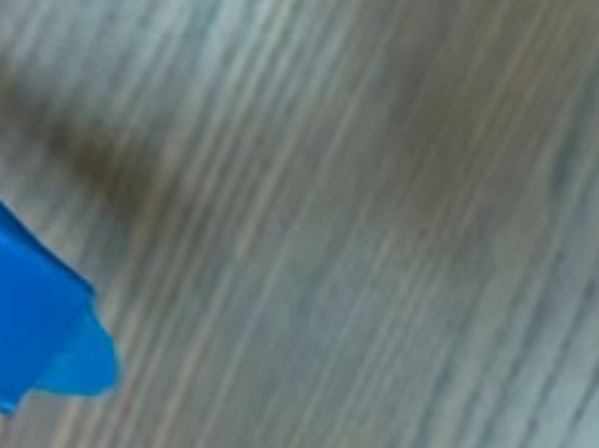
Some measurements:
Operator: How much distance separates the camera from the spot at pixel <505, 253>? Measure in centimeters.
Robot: Close to 24.9 centimeters.
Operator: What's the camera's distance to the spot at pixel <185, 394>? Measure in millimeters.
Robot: It's 257 millimeters away.
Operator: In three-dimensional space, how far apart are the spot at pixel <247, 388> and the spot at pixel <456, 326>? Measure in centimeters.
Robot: I get 5.4 centimeters.
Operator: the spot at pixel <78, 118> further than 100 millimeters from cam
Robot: Yes
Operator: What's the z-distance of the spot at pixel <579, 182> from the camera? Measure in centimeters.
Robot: The depth is 24.5 centimeters.
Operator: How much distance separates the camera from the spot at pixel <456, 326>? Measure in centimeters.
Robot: I'd estimate 25.3 centimeters.
